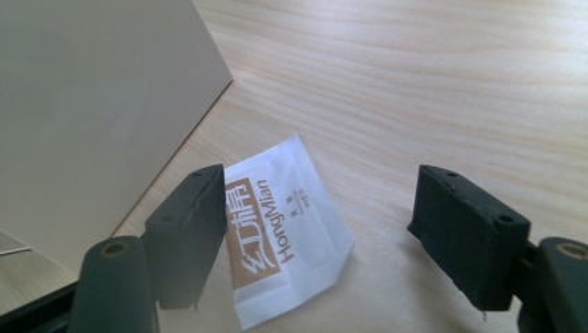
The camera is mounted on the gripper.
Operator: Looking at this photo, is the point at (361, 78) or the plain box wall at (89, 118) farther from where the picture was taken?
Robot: the point at (361, 78)
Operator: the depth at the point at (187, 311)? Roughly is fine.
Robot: ~120 millimeters
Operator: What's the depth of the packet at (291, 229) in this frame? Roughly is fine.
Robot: ~125 millimeters
